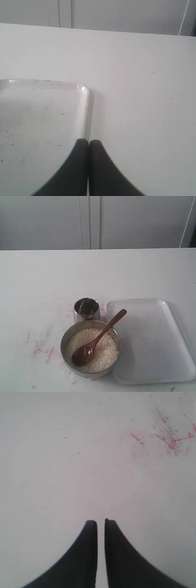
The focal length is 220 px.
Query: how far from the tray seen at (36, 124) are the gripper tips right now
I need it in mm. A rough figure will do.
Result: Around 264 mm, I'd say.
